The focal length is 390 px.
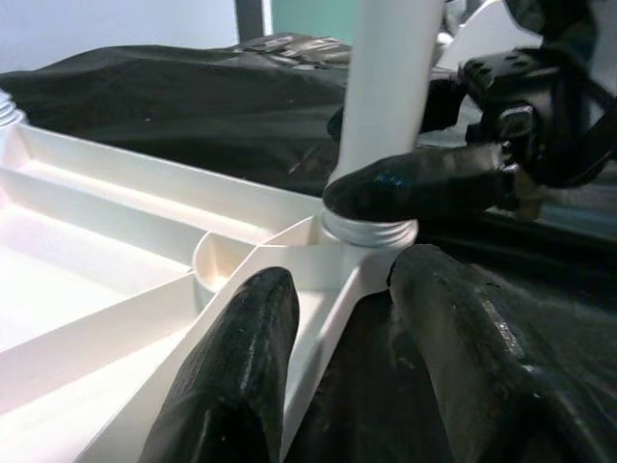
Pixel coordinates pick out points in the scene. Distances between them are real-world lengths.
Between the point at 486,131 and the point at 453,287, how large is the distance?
4.77 inches

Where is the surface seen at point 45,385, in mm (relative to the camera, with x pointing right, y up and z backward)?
(-97, -55, -140)

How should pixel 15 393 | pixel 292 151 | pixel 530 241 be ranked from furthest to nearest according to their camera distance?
pixel 292 151 → pixel 530 241 → pixel 15 393

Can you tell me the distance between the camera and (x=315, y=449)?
12.5 centimetres

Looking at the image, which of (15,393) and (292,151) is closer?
(15,393)

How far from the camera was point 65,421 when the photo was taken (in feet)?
0.438

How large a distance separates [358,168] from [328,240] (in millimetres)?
35

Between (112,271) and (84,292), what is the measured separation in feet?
0.055

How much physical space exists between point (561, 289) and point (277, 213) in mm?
146

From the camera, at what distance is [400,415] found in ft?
0.434

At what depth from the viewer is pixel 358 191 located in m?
0.152

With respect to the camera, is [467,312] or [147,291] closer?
[467,312]

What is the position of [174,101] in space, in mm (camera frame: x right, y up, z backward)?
(-128, 127, -359)

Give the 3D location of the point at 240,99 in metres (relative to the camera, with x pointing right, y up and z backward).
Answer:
(-0.065, 0.127, -0.357)

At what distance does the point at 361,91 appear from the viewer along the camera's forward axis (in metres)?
0.157

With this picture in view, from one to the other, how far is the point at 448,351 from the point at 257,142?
0.832 ft

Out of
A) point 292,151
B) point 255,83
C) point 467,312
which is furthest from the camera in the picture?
point 255,83

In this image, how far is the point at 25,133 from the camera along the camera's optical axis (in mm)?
280

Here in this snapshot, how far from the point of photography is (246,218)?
0.726ft

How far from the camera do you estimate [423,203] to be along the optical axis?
14.9 centimetres

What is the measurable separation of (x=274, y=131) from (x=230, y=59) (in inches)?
6.70

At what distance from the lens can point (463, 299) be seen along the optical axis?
6.9 cm

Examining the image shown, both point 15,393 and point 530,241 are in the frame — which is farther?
point 530,241
